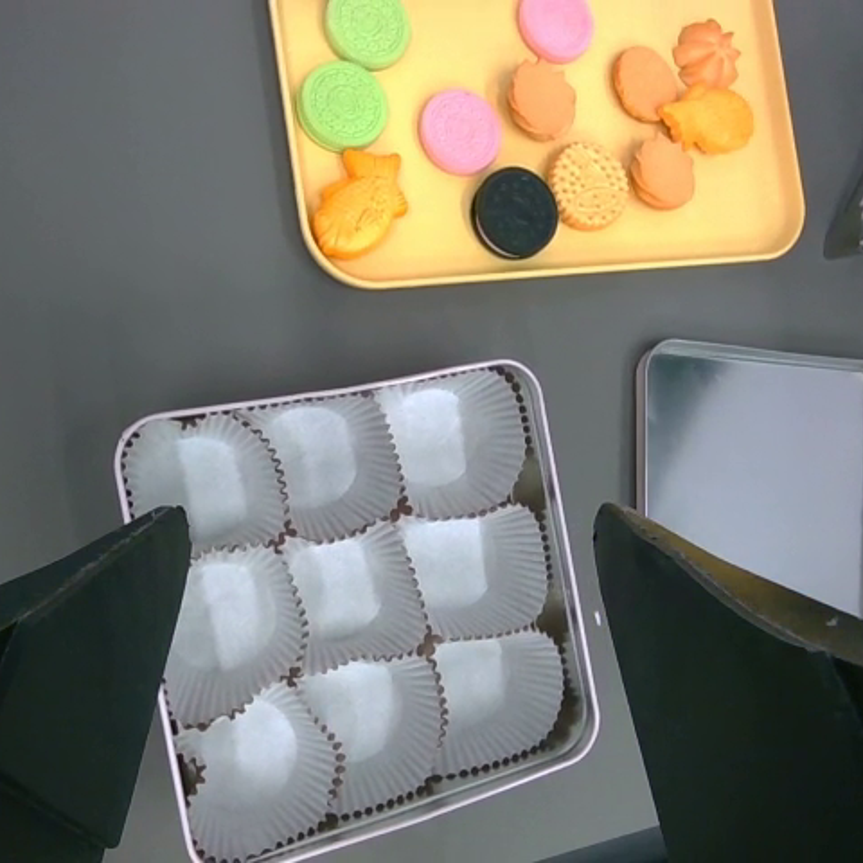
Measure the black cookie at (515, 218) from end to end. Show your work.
Real size ≈ 4.7 cm
Endpoints: (515, 168), (515, 258)
Size in the image = 258 − 168 = 90 px
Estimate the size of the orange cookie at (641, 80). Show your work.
Real size ≈ 3.6 cm
Endpoints: (618, 57), (663, 103)
Size in the image = √((663 − 618)² + (103 − 57)²) = 64 px
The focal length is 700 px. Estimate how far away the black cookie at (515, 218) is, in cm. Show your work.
Distance from the camera = focal length × real size / size in the image = 700 × 4.7 / 90 = 36.6 cm
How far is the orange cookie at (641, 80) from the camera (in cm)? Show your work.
Distance from the camera = focal length × real size / size in the image = 700 × 3.6 / 64 = 39.4 cm
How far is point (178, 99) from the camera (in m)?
0.33
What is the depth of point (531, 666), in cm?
32.3
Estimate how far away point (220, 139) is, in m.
0.33
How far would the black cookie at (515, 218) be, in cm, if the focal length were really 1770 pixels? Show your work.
Distance from the camera = focal length × real size / size in the image = 1770 × 4.7 / 90 = 92.4 cm
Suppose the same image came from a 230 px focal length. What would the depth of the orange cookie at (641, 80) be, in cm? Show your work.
Distance from the camera = focal length × real size / size in the image = 230 × 3.6 / 64 = 12.9 cm
